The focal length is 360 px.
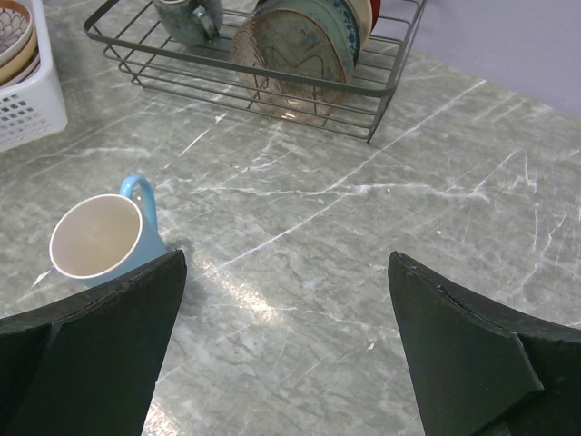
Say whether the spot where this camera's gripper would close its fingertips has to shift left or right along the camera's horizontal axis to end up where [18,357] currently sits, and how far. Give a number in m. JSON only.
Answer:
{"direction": "left", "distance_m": 0.044}

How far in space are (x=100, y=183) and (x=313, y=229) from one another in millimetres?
289

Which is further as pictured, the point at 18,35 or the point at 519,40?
the point at 18,35

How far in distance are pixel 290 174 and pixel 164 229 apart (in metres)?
0.169

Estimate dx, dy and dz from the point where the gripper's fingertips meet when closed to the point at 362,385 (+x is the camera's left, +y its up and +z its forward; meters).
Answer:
(-0.067, -0.141, 0.186)

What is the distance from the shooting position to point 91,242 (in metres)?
0.342

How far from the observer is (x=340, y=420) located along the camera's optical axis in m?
0.322

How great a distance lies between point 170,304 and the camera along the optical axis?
0.437ft

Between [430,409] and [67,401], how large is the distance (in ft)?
0.304

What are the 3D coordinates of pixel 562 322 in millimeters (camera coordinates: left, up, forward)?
(-266, -106, 354)

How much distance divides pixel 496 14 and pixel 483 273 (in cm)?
34.0

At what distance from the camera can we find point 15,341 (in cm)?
6.2

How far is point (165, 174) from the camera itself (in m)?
0.469

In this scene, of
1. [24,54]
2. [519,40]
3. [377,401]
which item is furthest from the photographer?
[24,54]

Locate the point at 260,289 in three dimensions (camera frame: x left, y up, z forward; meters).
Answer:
(0.039, -0.079, 0.386)

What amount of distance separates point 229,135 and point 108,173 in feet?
0.553

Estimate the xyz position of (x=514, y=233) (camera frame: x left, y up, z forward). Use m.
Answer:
(-0.247, -0.020, 0.403)

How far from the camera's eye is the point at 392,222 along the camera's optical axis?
41.8cm

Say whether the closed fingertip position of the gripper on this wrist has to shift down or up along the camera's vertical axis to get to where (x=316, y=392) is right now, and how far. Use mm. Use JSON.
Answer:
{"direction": "down", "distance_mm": 147}

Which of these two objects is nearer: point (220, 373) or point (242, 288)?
point (220, 373)

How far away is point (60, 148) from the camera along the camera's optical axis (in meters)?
0.501

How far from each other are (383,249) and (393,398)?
151mm

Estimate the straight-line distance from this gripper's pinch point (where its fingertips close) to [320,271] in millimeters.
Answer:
249

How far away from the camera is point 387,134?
19.03 inches

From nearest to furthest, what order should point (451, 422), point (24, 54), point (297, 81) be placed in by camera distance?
point (451, 422)
point (297, 81)
point (24, 54)

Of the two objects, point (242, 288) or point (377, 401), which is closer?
point (377, 401)

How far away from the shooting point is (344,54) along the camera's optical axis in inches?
16.51
